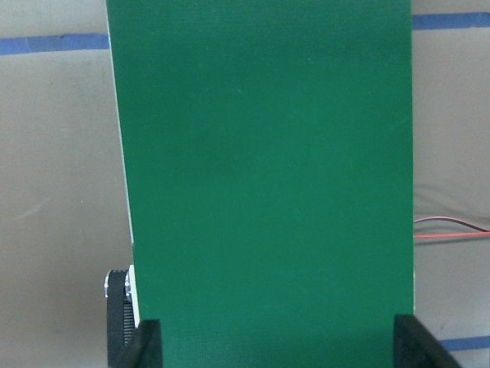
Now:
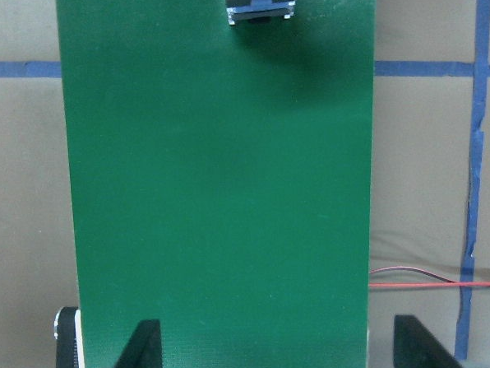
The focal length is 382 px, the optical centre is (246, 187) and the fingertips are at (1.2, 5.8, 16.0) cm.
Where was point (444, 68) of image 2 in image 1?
[470, 19]
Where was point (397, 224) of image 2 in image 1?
[430, 178]
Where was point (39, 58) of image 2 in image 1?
[74, 31]
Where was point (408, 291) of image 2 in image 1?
[445, 243]
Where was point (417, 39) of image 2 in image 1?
out of view
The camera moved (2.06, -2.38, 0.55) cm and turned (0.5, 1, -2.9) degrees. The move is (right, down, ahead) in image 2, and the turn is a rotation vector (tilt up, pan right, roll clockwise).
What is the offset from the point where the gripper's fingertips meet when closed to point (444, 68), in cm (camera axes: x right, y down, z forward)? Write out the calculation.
Match in image 1: (470, 19)
Lens distortion: small
Corrected for the turn = (470, 19) rotated by (-0.5, -1, 2.9) degrees = (468, 36)
Parallax in y = 36 − 68 = -32 px
Pixels from centre = 36 − 187 = -151 px
Depth = (focal length × move down − pixels from centre × move ahead) ÷ parallax = (382 × (-2.38) − (-151) × 0.55) ÷ (-32) = (-909.16 − (-83.05)) ÷ (-32) = -826.11 ÷ (-32) = 25.8 cm
Right of the camera = (x − centre x) × depth ÷ focal length = (444 − 246) × 25.8 ÷ 382 = 13.4 cm
Down from the camera = (y − centre y) × depth ÷ focal length = (68 − 187) × 25.8 ÷ 382 = -8.0 cm
Offset = (right, down, depth) − fingertips = (13.4, -8.0, 25.8) − (1.2, 5.8, 16.0) = (12.2, -13.8, 9.8) cm
Is that point where the fingertips would close? no
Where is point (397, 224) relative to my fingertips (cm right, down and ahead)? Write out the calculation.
Match in image 1: (430, 178)
Lens distortion: small
Corrected for the turn = (430, 178) rotated by (-0.5, -1, 2.9) degrees = (422, 190)
Parallax in y = 190 − 224 = -34 px
Pixels from centre = 190 − 187 = 3 px
Depth = (focal length × move down − pixels from centre × move ahead) ÷ parallax = (382 × (-2.38) − 3 × 0.55) ÷ (-34) = (-909.16 − 1.65) ÷ (-34) = -910.81 ÷ (-34) = 26.8 cm
Right of the camera = (x − centre x) × depth ÷ focal length = (397 − 246) × 26.8 ÷ 382 = 10.6 cm
Down from the camera = (y − centre y) × depth ÷ focal length = (224 − 187) × 26.8 ÷ 382 = 2.6 cm
Offset = (right, down, depth) − fingertips = (10.6, 2.6, 26.8) − (1.2, 5.8, 16.0) = (9.4, -3.2, 10.8) cm
Is that point where the fingertips would close? no
